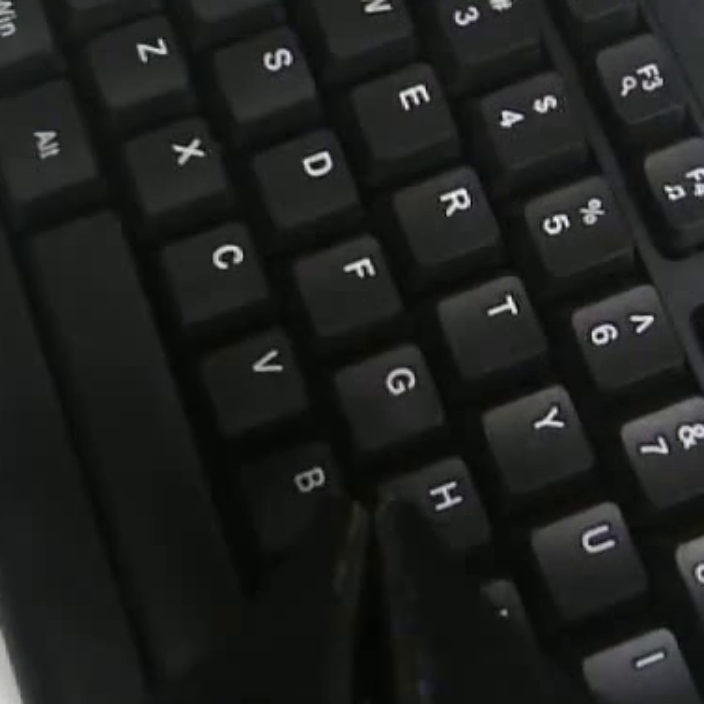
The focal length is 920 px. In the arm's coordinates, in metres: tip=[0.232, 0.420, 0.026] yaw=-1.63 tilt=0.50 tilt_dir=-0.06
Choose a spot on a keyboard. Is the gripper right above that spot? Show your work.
Keyboard: pixel (323, 172)
Spot straight below the gripper: (366, 599)
Error right in the image ≈ -0.008 m
Error up in the image ≈ 0.068 m
Image right, in the arm's axes = (cos(yaw), sin(yaw)) = (cos(-1.63), sin(-1.63)) = (-0.059, -0.998)
Image up, in the arm's axes = (-sin(yaw), cos(yaw)) = (0.998, -0.059)
Move = error right × image right + error up × image up = -0.008 × (-0.059, -0.998) + 0.068 × (0.998, -0.059) = (0.068, 0.004) m
Target = tip + move = (0.232, 0.420) + (0.068, 0.004) = (0.300, 0.424) m
Distance to move = √(0.068² + 0.004²) = 0.068 m
Lined up (within 0.02 m)? 0.068 ≥ 0.02, so no
